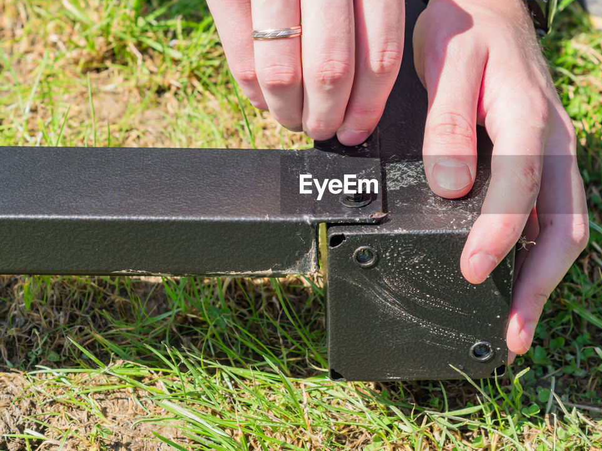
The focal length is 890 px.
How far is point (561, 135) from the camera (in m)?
0.365
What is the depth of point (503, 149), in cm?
34.2
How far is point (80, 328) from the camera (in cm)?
41.1
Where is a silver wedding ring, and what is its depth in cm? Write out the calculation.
Position in the image: (276, 34)
Edge pixels: (251, 35), (301, 30)
Size in pixels = sqrt((301 - 251)**2 + (35 - 30)**2) = 50 px
Physical size ~ 1.9 cm
Depth = focal length * physical size / size in pixels = 890 * 1.9 / 50 = 33.8 cm
